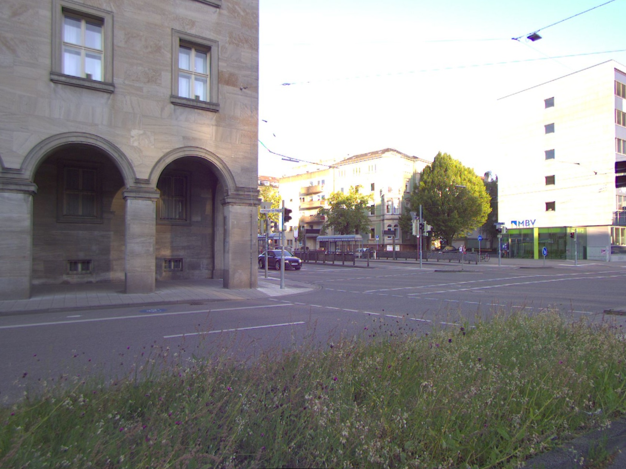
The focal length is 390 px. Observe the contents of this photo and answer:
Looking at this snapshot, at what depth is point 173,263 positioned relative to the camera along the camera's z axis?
17014 mm

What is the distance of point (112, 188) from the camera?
15527mm

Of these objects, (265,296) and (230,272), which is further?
(230,272)

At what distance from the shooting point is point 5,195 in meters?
10.9

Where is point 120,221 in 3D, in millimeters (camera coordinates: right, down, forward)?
(-8031, -535, 15711)

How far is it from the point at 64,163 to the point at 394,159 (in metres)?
56.2

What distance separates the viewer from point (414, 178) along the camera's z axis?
223 ft

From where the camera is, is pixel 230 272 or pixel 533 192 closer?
pixel 230 272

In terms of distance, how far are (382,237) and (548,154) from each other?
2506cm

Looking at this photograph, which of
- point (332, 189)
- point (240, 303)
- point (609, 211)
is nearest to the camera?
point (240, 303)

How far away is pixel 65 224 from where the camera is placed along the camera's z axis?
576 inches

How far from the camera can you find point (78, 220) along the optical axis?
1485 cm

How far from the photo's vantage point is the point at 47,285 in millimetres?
13131

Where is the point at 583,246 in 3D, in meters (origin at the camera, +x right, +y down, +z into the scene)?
(32.98, 1.35, 48.48)

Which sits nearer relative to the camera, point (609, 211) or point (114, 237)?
point (114, 237)

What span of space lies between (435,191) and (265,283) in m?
44.6

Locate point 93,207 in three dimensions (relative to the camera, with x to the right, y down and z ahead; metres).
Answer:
(-8.89, -1.05, 15.25)

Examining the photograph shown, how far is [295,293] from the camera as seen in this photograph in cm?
1386

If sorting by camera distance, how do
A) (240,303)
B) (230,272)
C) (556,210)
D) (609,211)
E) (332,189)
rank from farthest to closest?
(332,189), (556,210), (609,211), (230,272), (240,303)

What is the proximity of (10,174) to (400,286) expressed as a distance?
1396 centimetres

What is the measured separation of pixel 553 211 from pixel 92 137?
5509 cm

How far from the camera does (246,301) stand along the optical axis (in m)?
11.8

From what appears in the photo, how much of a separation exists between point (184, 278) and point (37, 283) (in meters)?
5.24
